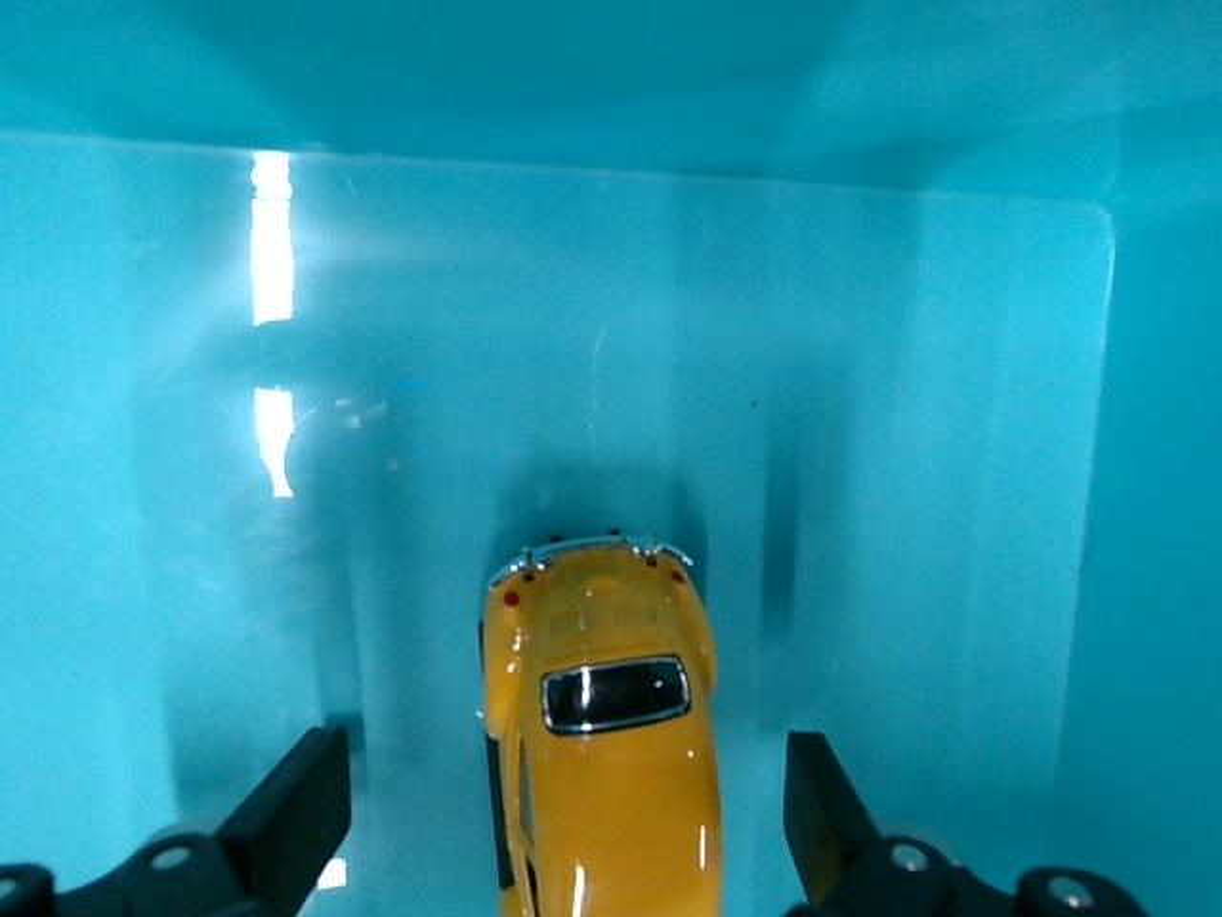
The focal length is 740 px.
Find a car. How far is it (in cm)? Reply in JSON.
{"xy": [608, 767], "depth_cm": 12.3}
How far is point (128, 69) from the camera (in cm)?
10.3
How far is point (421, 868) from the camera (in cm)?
16.2
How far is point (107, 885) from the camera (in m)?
0.103
